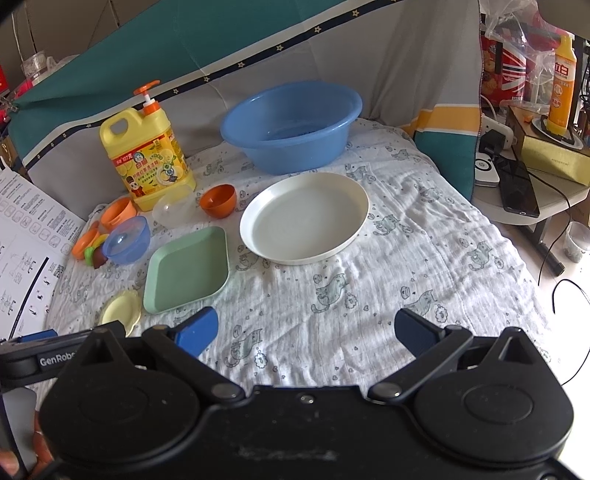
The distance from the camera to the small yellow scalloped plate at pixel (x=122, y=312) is 0.352 m.
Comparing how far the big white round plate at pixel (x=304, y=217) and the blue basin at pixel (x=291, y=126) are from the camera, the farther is the blue basin.
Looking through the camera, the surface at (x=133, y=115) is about 0.410 m away.
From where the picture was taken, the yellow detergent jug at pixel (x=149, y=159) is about 0.462 m away.
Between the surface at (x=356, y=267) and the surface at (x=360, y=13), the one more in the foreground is the surface at (x=356, y=267).
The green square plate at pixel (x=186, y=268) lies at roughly 0.388 m from the camera.
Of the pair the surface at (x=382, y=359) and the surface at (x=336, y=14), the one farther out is the surface at (x=336, y=14).
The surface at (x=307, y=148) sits 0.434 m from the camera.
